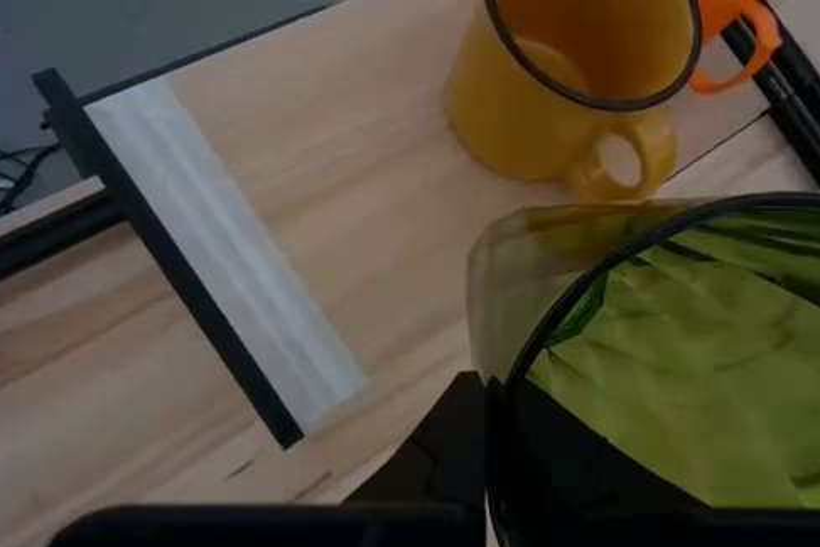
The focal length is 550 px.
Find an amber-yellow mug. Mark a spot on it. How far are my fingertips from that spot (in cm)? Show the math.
Where the fingertips would meet: pixel (498, 405), depth ~ 11.0 cm
Amber-yellow mug: pixel (532, 110), depth ~ 26.6 cm
Ahead = object depth - fingertip depth = 26.6 - 11.0 = 15.6 cm
Right of the fingertips ~ 3.1 cm
Down from the fingertips ~ -11.6 cm
Distance = sqrt(ahead**2 + right**2 + down**2) = sqrt(15.6**2 + 3.1**2 + (-11.6)**2) = 19.7 cm
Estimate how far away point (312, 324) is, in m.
0.279
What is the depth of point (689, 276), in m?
0.143
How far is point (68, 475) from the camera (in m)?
0.363
